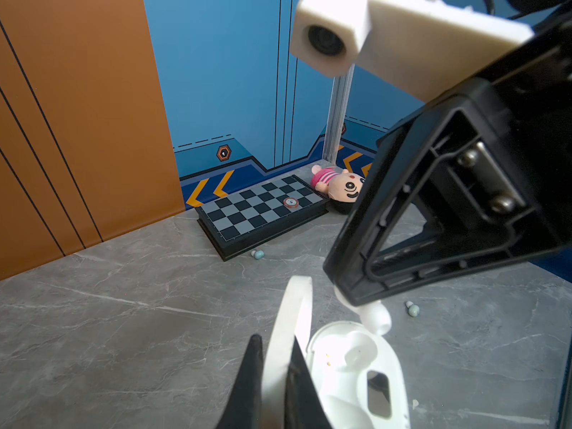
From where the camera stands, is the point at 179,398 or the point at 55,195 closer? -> the point at 179,398
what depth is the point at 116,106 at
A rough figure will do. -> 447 millimetres
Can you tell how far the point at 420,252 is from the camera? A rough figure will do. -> 116 millimetres
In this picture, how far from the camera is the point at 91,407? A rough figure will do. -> 303 millimetres
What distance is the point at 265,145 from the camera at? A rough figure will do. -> 756 millimetres
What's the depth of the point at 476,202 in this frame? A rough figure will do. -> 99 millimetres
